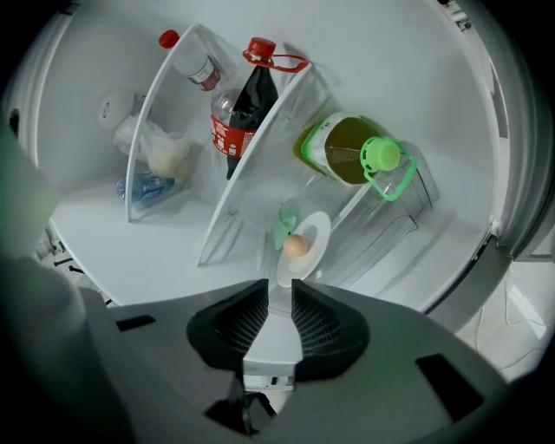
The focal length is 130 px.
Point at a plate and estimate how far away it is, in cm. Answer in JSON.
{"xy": [319, 227], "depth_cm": 22.0}
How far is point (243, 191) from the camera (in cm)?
47.0
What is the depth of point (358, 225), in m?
0.204
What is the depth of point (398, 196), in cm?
12.5
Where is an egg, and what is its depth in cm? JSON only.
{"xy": [297, 247], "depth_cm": 21.5}
